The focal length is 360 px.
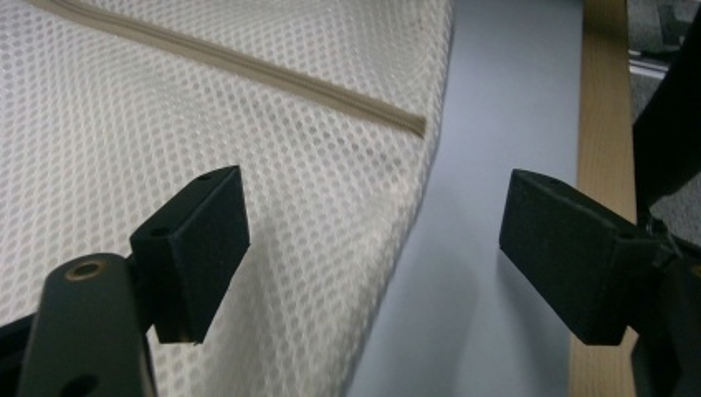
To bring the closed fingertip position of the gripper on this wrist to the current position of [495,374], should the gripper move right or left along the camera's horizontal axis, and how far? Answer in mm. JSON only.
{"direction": "right", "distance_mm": 32}

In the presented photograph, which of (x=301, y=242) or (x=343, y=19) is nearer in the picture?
(x=301, y=242)

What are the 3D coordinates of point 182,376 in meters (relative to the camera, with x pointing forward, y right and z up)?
(0.094, -0.045, -0.047)

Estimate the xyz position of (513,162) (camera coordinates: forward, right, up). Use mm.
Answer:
(136, 62, 14)

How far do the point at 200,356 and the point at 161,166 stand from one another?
6.6cm

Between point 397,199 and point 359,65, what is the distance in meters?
0.061

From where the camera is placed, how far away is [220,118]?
13.5cm

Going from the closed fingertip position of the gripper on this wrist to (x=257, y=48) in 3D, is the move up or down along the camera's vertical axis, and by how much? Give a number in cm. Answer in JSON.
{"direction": "up", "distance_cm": 6.4}

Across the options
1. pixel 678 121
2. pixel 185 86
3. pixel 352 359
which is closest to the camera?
pixel 352 359

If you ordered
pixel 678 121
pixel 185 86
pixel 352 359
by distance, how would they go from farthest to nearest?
pixel 678 121, pixel 185 86, pixel 352 359

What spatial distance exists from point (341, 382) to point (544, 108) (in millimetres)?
131

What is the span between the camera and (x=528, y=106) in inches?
5.83

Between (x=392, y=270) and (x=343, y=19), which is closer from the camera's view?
(x=392, y=270)

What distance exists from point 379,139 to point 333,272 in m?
0.049

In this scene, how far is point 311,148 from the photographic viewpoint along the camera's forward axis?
128 mm

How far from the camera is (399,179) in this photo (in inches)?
4.90

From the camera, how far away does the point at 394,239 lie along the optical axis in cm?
11.6

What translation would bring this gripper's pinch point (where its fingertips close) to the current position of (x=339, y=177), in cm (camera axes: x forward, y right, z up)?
(1.2, -1.4, 0.9)

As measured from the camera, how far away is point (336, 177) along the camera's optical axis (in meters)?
0.123

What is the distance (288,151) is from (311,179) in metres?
0.014

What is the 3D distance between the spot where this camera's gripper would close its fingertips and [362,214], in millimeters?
10

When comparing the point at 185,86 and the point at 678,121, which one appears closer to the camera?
the point at 185,86

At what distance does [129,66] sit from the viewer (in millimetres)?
145

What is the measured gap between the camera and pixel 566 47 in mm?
165

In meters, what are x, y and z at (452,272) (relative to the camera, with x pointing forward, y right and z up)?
(0.115, 0.033, -0.023)

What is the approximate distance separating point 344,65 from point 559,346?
125mm

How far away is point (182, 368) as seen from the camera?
0.096 meters
